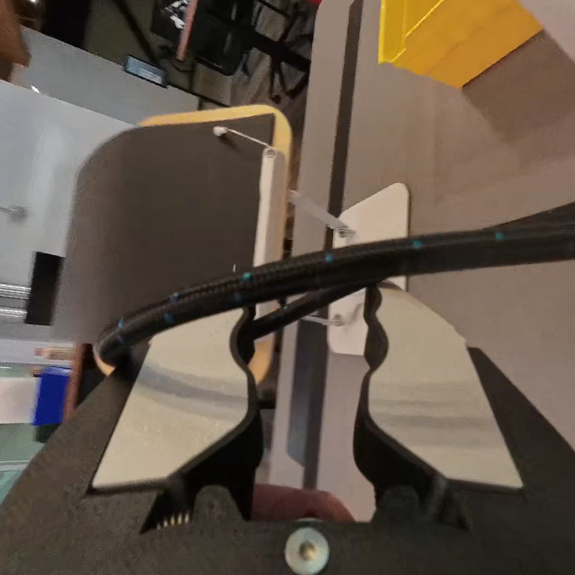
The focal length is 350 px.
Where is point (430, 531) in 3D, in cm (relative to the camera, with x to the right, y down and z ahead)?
(2.1, 3.5, 4.8)

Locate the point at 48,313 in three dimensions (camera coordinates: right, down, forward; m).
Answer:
(-1.039, 0.126, 1.627)

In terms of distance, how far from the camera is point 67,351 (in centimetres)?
182.0

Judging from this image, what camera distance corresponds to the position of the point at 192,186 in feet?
1.457

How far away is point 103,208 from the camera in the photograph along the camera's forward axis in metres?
0.509

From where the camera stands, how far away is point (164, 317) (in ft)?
0.229

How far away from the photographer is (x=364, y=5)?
621mm

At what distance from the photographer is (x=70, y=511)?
0.190 feet

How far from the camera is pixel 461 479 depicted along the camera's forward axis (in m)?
0.058

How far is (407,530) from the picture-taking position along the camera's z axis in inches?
1.89

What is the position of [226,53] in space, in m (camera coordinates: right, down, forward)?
(-0.433, -1.715, 2.760)

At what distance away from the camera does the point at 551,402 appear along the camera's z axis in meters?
0.254

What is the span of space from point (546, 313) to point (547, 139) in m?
0.149

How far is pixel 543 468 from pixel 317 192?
0.651 m

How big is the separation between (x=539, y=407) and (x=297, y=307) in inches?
10.10
